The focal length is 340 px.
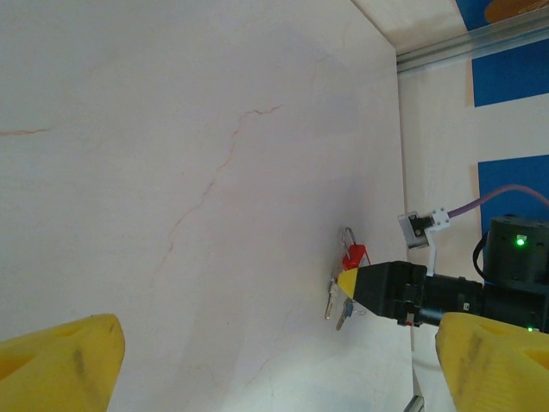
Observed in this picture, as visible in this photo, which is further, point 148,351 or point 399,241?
point 399,241

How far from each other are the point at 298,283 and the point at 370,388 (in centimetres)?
26.4

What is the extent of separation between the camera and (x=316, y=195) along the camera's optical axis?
415 mm

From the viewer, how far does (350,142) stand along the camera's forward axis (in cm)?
49.8

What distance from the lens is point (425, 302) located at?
356 mm

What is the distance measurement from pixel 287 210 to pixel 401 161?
41.2 cm

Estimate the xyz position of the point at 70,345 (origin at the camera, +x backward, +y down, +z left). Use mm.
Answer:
(-73, 30, 44)

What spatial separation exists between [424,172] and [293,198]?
1.526ft

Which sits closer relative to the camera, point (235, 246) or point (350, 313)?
point (235, 246)

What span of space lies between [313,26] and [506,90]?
0.45m

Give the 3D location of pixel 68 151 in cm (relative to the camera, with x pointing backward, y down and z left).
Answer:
(-19.7, -3.2, 12.0)

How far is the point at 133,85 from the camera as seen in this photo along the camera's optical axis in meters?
0.23

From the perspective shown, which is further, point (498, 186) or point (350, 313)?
point (498, 186)

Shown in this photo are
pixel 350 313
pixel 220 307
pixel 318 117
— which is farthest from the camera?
pixel 350 313

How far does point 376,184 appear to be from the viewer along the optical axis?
0.57 meters

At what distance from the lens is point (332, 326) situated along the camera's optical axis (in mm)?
430

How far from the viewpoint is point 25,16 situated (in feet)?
0.60

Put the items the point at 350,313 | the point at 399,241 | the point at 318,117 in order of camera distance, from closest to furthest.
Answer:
the point at 318,117 < the point at 350,313 < the point at 399,241

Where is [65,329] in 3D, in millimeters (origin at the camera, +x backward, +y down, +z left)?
(-82, 30, 51)

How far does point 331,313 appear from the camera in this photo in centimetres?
42.9

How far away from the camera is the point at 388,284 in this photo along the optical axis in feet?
1.19

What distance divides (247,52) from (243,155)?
0.10 m

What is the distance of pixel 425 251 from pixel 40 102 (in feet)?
2.36
